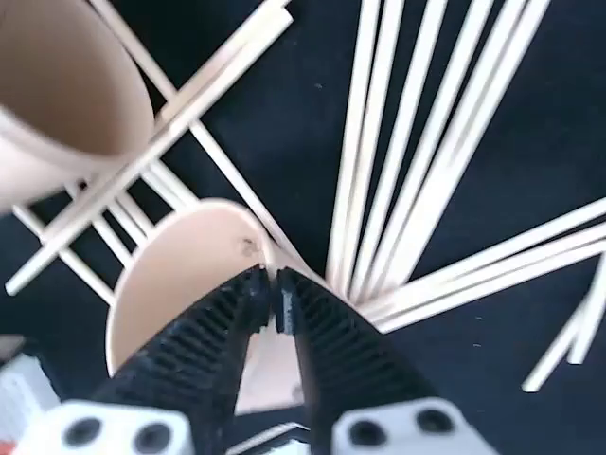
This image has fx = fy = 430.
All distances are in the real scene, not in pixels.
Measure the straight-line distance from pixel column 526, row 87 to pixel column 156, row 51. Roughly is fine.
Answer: Straight line: 150 mm.
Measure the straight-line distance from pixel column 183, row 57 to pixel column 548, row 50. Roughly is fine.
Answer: Straight line: 143 mm.
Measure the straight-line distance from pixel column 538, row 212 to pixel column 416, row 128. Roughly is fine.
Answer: Straight line: 71 mm.
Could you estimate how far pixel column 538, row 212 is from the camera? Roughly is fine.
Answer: I'd say 197 mm.
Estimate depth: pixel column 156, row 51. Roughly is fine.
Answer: The depth is 177 mm.
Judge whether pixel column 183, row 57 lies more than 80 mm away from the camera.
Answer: Yes.
